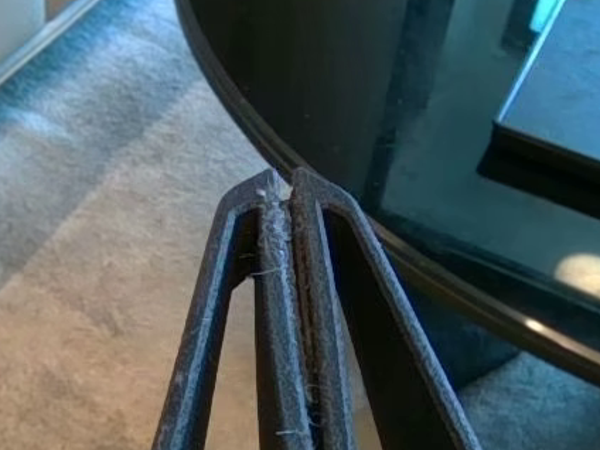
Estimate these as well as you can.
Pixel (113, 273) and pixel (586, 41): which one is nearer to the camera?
pixel (586, 41)
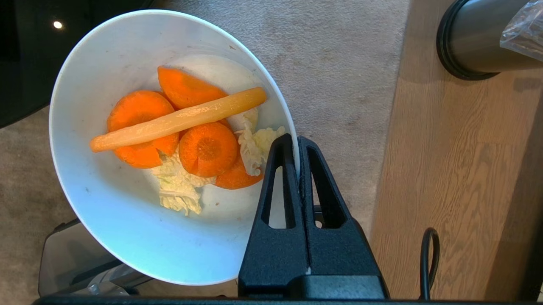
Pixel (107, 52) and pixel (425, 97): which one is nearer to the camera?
pixel (107, 52)
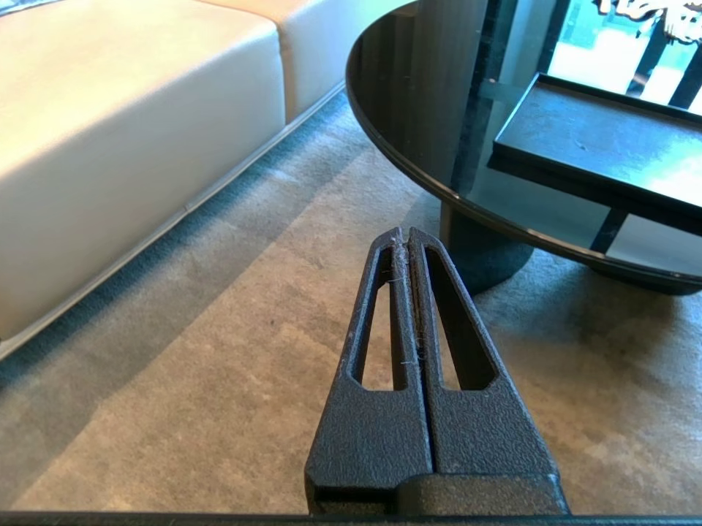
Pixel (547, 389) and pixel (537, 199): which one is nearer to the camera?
pixel (537, 199)
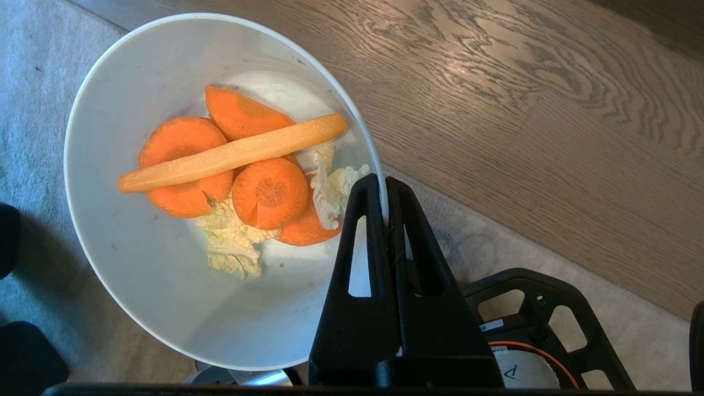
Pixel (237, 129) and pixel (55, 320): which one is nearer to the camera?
pixel (237, 129)
